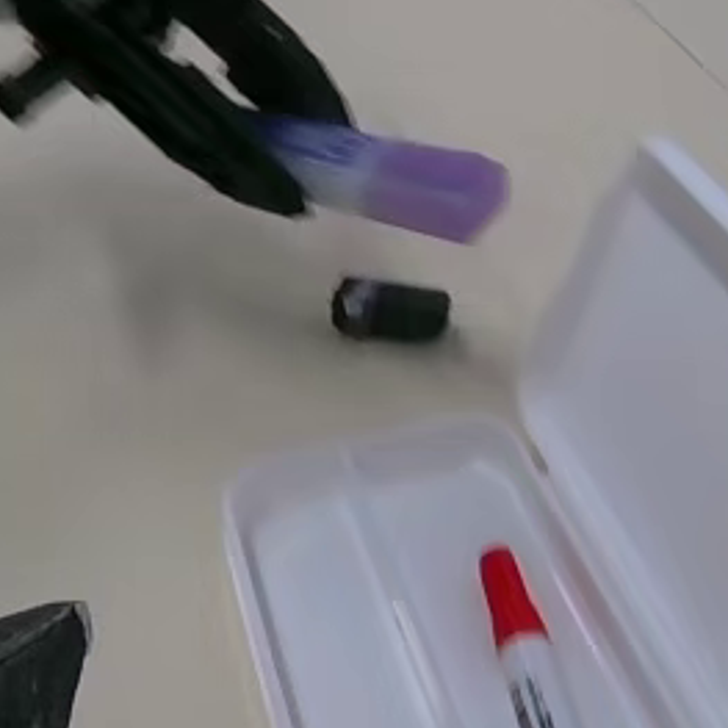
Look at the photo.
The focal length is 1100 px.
In the real world, how long is the purple marker, in inches? roughly 2.5 inches
How far away from the viewer does the purple marker sit, in inches? roughly 11.2 inches
Determine the physical width of the purple marker. (in inches) roughly 0.8 inches
